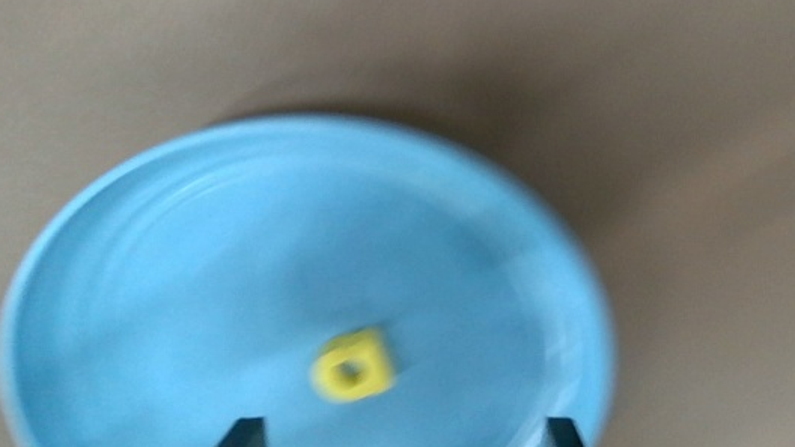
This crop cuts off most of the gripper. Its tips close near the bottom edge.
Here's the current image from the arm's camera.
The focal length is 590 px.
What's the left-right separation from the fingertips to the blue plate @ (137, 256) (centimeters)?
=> Estimate: 8.8 centimeters to the left.
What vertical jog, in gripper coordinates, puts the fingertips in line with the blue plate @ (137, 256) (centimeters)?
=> It's 4.8 centimeters up in the gripper's frame.
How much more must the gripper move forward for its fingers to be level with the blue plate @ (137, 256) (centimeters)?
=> 2.6 centimeters along the approach axis.
